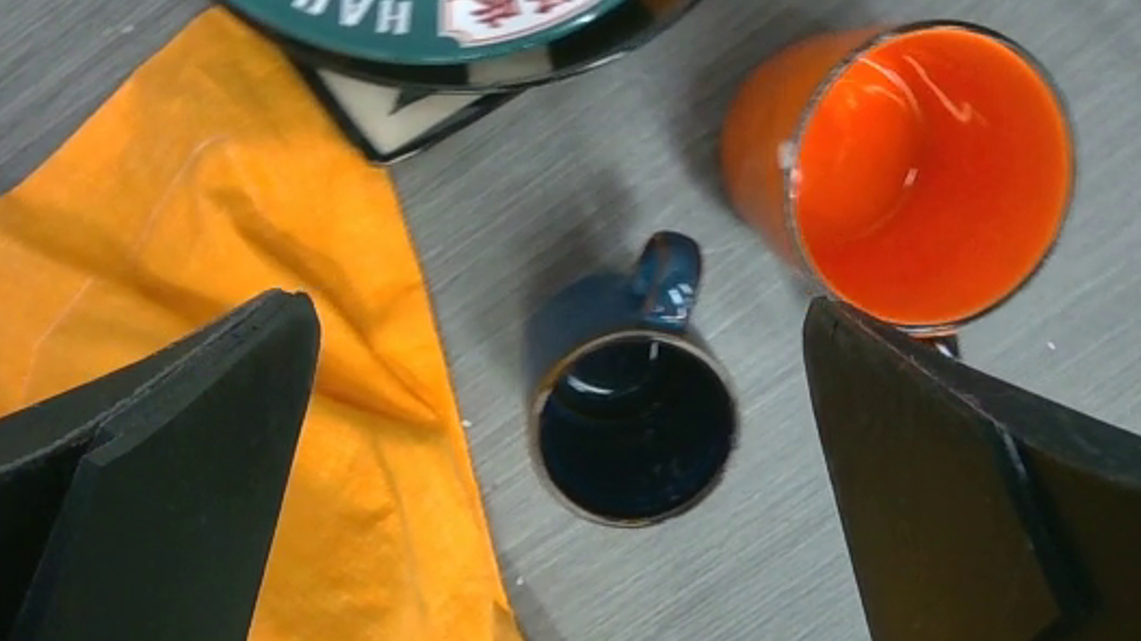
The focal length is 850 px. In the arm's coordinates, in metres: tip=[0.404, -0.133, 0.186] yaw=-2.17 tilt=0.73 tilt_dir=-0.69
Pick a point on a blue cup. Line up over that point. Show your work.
Blue cup: at (631, 432)
Where the gripper would land: (529, 191)
Error right in the picture ≈ 0.034 m
Error up in the picture ≈ -0.081 m
Picture right, in the arm's axes = (cos(yaw), sin(yaw)) = (cos(-2.17), sin(-2.17)) = (-0.564, -0.826)
Picture up, in the arm's axes = (-sin(yaw), cos(yaw)) = (0.826, -0.564)
Move = error right × picture right + error up × picture up = 0.034 × (-0.564, -0.826) + (-0.081) × (0.826, -0.564) = (-0.086, 0.018) m
Target = tip + move = (0.404, -0.133) + (-0.086, 0.018) = (0.318, -0.115) m
Distance to move = √((-0.086)² + 0.018²) = 0.088 m
Lined up before the move (within 0.02 m)? 0.088 ≥ 0.02, so no
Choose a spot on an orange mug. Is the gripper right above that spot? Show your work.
Orange mug: at (901, 159)
Where the gripper would land: (529, 191)
Error right in the picture ≈ 0.140 m
Error up in the picture ≈ 0.011 m
Picture right, in the arm's axes = (cos(yaw), sin(yaw)) = (cos(-2.17), sin(-2.17)) = (-0.564, -0.826)
Picture up, in the arm's axes = (-sin(yaw), cos(yaw)) = (0.826, -0.564)
Move = error right × picture right + error up × picture up = 0.140 × (-0.564, -0.826) + 0.011 × (0.826, -0.564) = (-0.070, -0.122) m
Target = tip + move = (0.404, -0.133) + (-0.070, -0.122) = (0.334, -0.255) m
Distance to move = √((-0.070)² + (-0.122)²) = 0.141 m
Lined up (within 0.02 m)? 0.141 ≥ 0.02, so no
